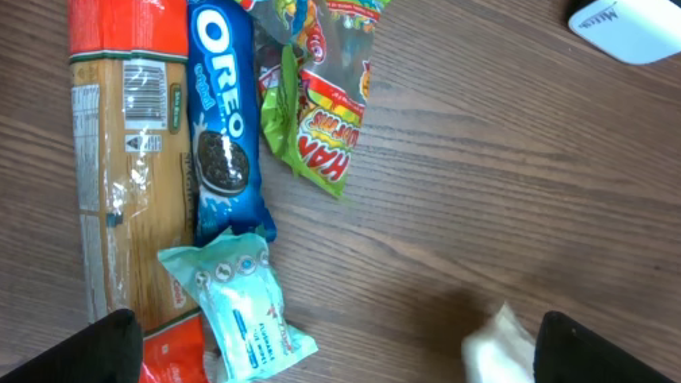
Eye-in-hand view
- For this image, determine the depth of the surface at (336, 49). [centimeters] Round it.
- Roughly 29 cm from the viewpoint.
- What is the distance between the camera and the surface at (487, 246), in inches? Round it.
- Roughly 15 in.
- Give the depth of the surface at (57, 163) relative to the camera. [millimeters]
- Around 310 mm.
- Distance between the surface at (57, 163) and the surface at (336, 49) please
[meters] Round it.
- Just about 0.22 m.
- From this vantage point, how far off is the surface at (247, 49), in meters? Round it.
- About 0.31 m from the camera.
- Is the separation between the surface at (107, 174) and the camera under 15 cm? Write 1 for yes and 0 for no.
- 0
